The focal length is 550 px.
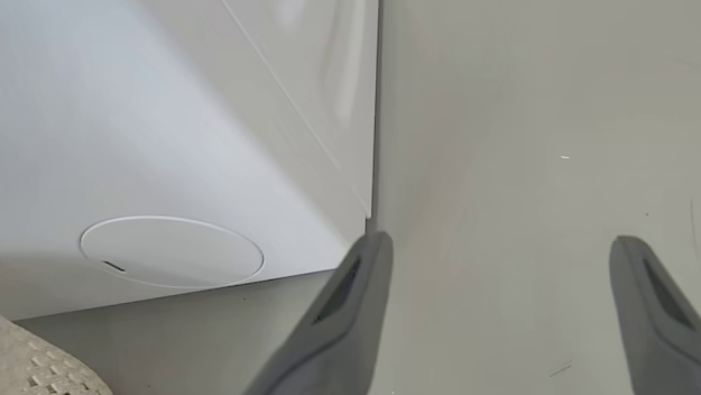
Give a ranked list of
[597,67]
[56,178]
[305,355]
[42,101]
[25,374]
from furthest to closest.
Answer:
[597,67] > [25,374] > [56,178] > [42,101] > [305,355]

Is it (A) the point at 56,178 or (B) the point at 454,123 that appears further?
(B) the point at 454,123

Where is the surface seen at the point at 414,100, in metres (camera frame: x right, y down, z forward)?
(0.056, -0.085, 0.476)

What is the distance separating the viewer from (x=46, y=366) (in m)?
0.384

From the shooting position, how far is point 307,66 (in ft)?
1.144

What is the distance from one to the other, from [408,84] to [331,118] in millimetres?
137

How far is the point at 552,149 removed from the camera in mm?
398

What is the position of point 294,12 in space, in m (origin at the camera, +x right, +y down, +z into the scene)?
(-0.033, -0.112, 0.341)

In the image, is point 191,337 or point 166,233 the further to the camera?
point 191,337

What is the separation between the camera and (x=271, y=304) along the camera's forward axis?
1.431 feet

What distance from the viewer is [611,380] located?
12.08 inches

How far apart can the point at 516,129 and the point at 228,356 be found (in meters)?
0.273

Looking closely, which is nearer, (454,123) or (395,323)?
(395,323)

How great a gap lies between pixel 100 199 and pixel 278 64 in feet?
0.397

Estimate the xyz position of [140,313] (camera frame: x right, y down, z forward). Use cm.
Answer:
(-15.9, 9.0, 48.3)

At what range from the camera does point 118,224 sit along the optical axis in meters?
0.359

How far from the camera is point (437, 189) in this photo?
423mm

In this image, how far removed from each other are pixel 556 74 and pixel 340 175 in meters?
0.203

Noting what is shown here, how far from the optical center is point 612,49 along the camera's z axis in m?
0.419

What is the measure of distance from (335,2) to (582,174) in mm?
227

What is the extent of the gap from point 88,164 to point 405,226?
20.7cm

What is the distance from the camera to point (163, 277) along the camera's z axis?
16.82 inches

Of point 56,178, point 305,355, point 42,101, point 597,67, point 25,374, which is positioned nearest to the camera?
point 305,355
